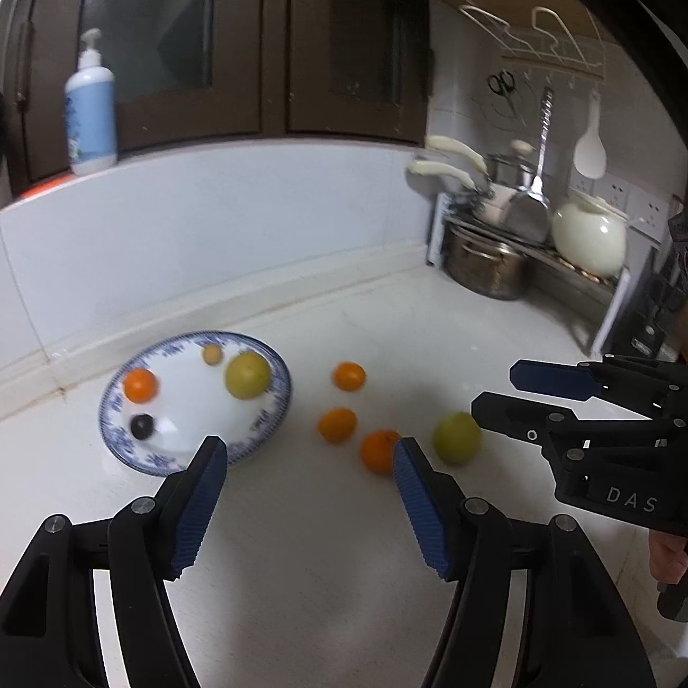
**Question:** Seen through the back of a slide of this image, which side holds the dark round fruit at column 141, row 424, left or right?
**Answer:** right

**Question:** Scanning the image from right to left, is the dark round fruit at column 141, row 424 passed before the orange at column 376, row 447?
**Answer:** no

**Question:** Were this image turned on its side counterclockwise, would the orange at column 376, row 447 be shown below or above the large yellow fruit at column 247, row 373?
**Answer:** above

